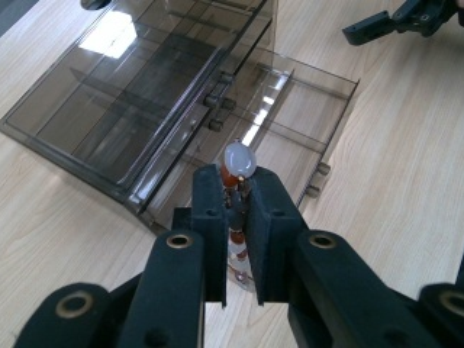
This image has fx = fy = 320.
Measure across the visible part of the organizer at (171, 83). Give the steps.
Physical size: about 24.9 cm
Opposite edges: (86, 33), (311, 176)
Size in pixels = sqrt((311 - 86)^2 + (176 - 33)^2) = 267 px
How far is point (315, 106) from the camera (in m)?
0.336
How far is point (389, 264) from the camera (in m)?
0.264
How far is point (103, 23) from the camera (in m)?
0.292
